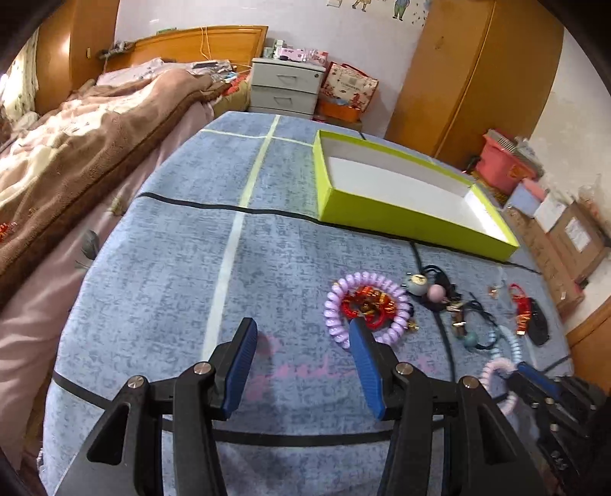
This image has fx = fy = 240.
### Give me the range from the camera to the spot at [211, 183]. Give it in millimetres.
Approximately 201 mm.

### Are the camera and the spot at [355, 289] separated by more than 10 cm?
Yes.

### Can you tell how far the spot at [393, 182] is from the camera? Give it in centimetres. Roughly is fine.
Close to 28 cm.

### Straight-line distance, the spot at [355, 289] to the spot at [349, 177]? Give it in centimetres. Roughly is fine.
17 cm or so.

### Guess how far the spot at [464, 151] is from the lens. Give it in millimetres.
Estimated at 881 mm.

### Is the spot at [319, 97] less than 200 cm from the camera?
Yes.

